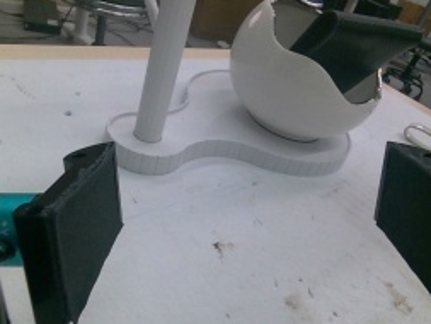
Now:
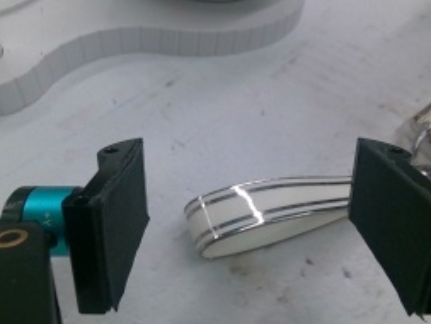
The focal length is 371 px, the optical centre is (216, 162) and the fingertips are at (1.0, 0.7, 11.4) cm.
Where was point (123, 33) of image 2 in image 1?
[232, 144]
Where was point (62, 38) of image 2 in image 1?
[195, 138]
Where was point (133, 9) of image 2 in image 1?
[238, 131]
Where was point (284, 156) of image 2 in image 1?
[324, 247]
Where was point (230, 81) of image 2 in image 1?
[293, 192]
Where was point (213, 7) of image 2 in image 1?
[288, 143]
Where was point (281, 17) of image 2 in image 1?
[332, 161]
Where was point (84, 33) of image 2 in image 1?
[209, 138]
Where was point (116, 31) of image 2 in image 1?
[228, 142]
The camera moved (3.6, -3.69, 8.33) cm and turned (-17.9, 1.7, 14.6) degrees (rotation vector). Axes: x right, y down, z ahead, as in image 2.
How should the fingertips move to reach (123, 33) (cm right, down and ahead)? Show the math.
Same point in image 1: (232, 144)
Lens distortion: small
Without the rotation = (232, 144) rotated by (17.9, -1.7, -14.6) degrees = (201, 21)
Shift in x = 201 - 123 = 78 px
Pixels from centre = 201 - 216 = -15 px
Depth = (focal length * move right - pixels from centre * move ahead) / shift = (371 * 3.6 - (-15) * 8.33) / 78 = (1335.6 - (-124.95)) / 78 = 1460.55 / 78 = 18.7 cm
Right of the camera = (x - centre x) * depth / focal length = (123 - 216) * 18.7 / 371 = -4.7 cm
Down from the camera = (y - centre y) * depth / focal length = (33 - 162) * 18.7 / 371 = -6.5 cm
From the fingertips = (right, down, depth) - fingertips = (-4.7, -6.5, 18.7) - (1.0, 0.7, 11.4) = (-5.7, -7.2, 7.3) cm
Between the fingers? no
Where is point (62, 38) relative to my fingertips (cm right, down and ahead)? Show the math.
Same point in image 1: (195, 138)
Lens distortion: small
Without the rotation = (195, 138) rotated by (17.9, -1.7, -14.6) degrees = (161, 25)
Shift in x = 161 - 62 = 99 px
Pixels from centre = 161 - 216 = -55 px
Depth = (focal length * move right - pixels from centre * move ahead) / shift = (371 * 3.6 - (-55) * 8.33) / 99 = (1335.6 - (-458.15)) / 99 = 1793.75 / 99 = 18.1 cm
Right of the camera = (x - centre x) * depth / focal length = (62 - 216) * 18.1 / 371 = -7.5 cm
Down from the camera = (y - centre y) * depth / focal length = (38 - 162) * 18.1 / 371 = -6.0 cm
From the fingertips = (right, down, depth) - fingertips = (-7.5, -6.0, 18.1) - (1.0, 0.7, 11.4) = (-8.5, -6.7, 6.7) cm
Between the fingers? no
